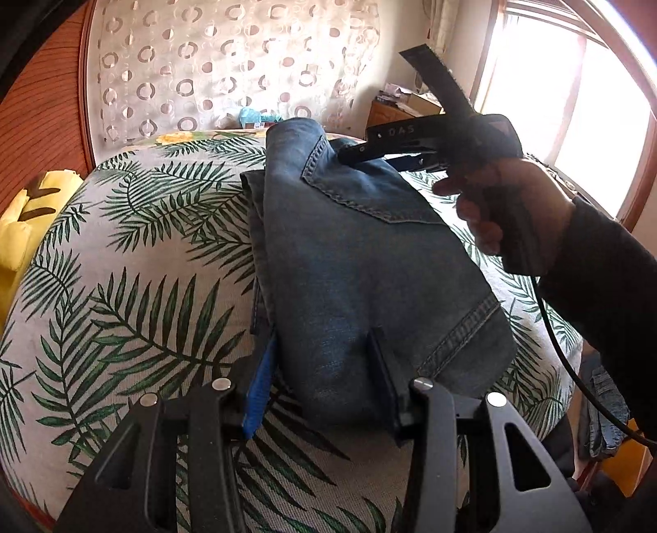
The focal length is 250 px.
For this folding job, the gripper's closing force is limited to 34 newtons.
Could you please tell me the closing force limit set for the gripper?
The closing force limit is 34 newtons.
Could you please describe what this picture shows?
A hand holds a black handheld device with a cable above a folded pair of dark jeans on a leaf-print cover, with black gripper jaws in the foreground and a curtain and bright window behind.
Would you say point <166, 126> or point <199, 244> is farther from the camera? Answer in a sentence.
Comparing point <166, 126> with point <199, 244>, the object at greater depth is point <166, 126>.
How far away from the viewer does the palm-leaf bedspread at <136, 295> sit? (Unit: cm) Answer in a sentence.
From the viewpoint of this photo, the palm-leaf bedspread at <136, 295> is 13.6 centimetres away.
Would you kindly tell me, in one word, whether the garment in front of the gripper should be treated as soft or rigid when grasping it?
Soft
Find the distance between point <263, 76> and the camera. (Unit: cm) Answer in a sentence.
Along the camera's viewing axis, point <263, 76> is 145.0 centimetres out.
